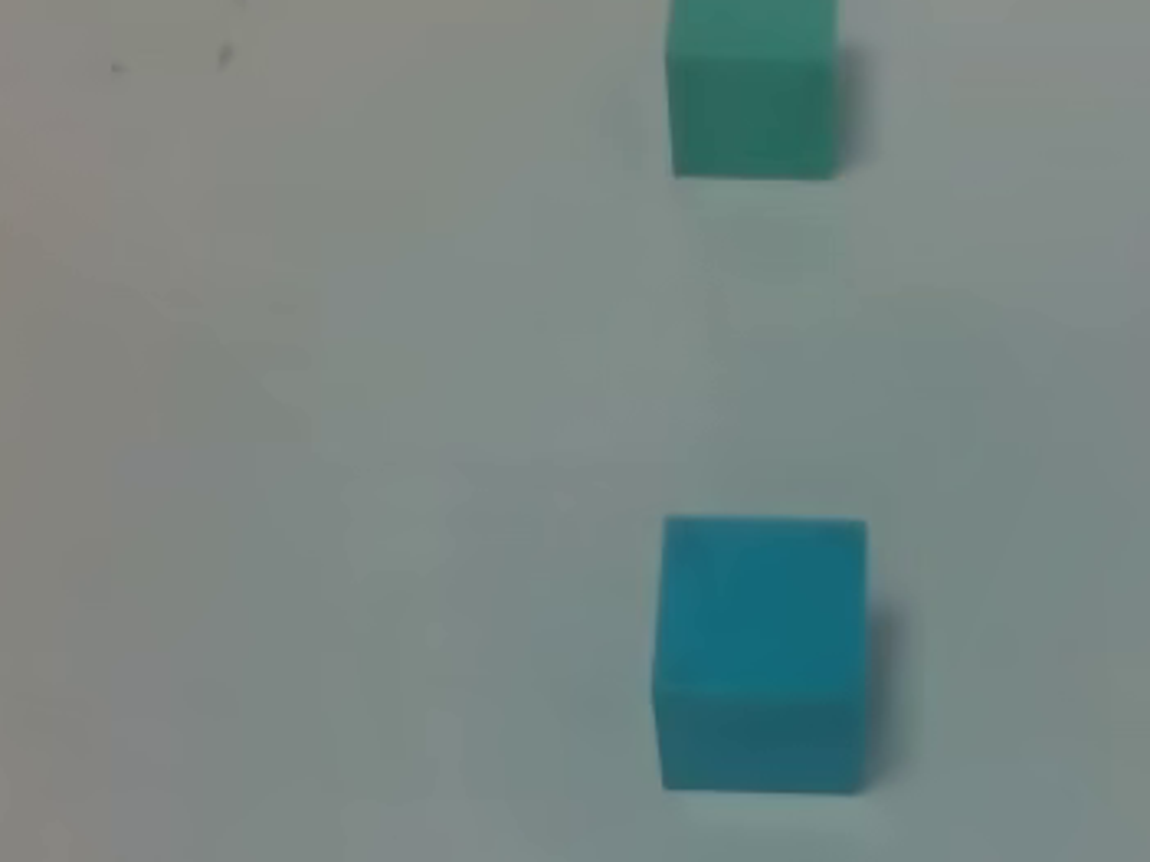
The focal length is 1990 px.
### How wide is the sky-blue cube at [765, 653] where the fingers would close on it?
Just about 40 millimeters.

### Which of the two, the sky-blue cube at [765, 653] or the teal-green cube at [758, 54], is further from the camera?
That's the teal-green cube.

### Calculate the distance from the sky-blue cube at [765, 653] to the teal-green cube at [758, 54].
Looks like 172 millimeters.

